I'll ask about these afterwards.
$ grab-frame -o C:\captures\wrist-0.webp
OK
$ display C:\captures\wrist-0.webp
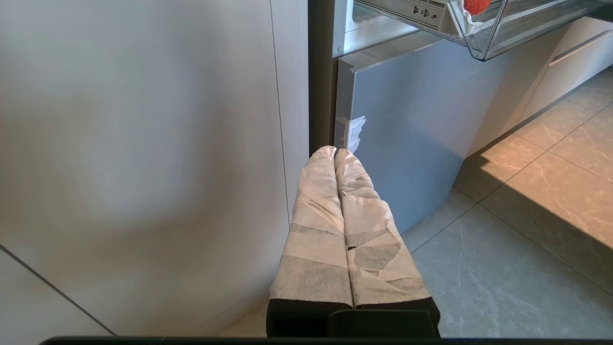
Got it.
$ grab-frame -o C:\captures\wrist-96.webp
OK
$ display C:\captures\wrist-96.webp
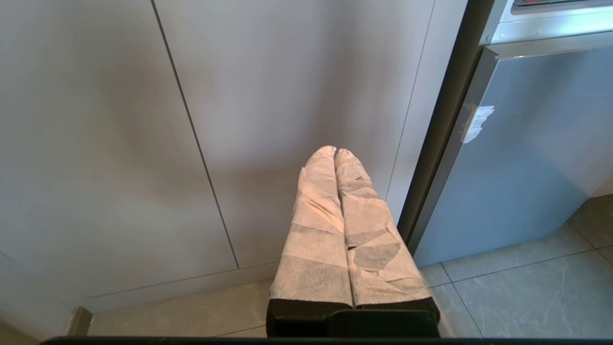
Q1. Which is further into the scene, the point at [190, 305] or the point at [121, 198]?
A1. The point at [190, 305]

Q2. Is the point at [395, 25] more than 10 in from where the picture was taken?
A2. Yes

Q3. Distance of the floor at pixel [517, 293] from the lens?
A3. About 42.2 in

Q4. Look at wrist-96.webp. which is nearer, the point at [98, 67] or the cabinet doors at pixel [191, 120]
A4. The point at [98, 67]

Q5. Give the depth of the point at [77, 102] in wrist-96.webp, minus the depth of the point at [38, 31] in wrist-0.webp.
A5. 7.6 in

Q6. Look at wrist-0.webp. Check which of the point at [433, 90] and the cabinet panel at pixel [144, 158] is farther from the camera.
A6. The point at [433, 90]

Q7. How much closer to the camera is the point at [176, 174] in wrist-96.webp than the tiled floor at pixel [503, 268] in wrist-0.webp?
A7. 17.9 in

